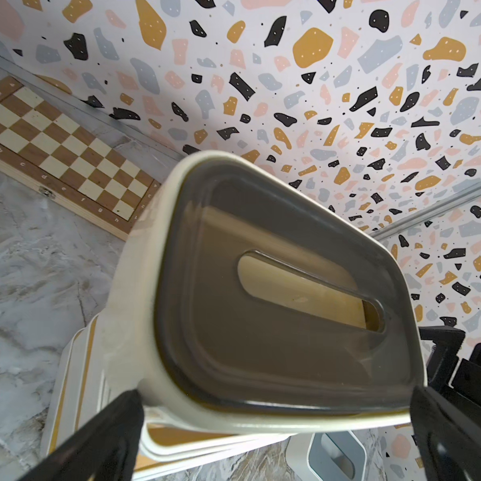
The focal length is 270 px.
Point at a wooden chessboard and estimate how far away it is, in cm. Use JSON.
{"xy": [8, 127], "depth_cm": 36.8}
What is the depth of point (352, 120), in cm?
57.9
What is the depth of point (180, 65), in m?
0.461
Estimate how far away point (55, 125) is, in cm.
41.1
